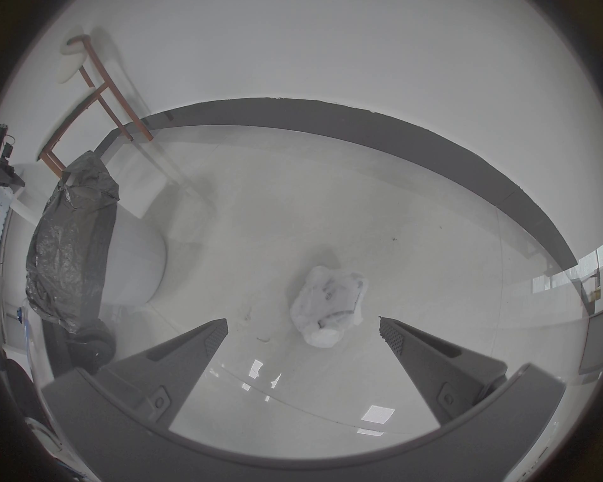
What depth would a depth sensor at the camera report for point [170, 170] (inches)?
Answer: 15.1 inches
Is point [203, 158] further away from the camera than point [364, 322]? (Y/N)
Answer: Y
what is distance of point [334, 380] to the camera
Answer in inches.
Answer: 7.1 inches
the depth at point [163, 249] (inches)?
Answer: 10.7 inches
Which one is closer to the lens, point [293, 375] or point [190, 239], in this image?
Answer: point [293, 375]
What is the true 3D distance from point [190, 239] to point [364, 322] (inches)?
Answer: 13.5 inches
How far is it from point [334, 380] over to point [293, 375] (inches)?
Answer: 2.3 inches
